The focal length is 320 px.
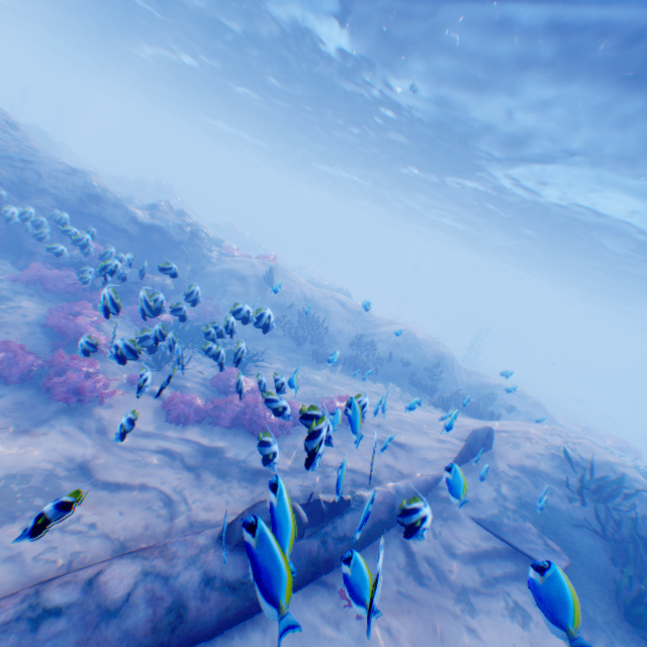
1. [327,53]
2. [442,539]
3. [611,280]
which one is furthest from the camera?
[611,280]

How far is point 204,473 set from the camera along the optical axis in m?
7.11

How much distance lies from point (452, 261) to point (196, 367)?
6524 cm

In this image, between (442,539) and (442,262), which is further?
(442,262)

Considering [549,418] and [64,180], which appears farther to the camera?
[549,418]

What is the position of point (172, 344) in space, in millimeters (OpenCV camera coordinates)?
(-2807, 385, 6008)

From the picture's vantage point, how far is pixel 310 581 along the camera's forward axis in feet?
18.1

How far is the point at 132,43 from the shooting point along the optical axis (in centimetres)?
2297

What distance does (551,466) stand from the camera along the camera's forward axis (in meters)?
8.75

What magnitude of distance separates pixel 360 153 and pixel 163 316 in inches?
781

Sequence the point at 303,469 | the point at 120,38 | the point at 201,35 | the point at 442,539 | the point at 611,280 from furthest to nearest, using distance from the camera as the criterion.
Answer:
the point at 611,280 > the point at 120,38 > the point at 201,35 > the point at 303,469 > the point at 442,539

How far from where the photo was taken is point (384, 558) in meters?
6.15

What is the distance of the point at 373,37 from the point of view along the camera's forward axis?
11531 millimetres

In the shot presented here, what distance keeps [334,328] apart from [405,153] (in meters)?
12.6

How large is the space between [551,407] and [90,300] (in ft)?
141

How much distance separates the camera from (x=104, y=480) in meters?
6.05

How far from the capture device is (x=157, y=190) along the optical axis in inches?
1315

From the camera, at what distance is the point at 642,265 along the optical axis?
21.9m

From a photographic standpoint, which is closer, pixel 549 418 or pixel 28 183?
pixel 28 183

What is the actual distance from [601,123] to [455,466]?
13518 millimetres

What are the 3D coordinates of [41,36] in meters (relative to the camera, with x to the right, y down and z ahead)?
(-28.26, -28.77, 32.47)

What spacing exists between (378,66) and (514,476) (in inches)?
602

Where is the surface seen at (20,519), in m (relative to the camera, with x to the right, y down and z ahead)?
(-4.60, 2.97, 4.92)
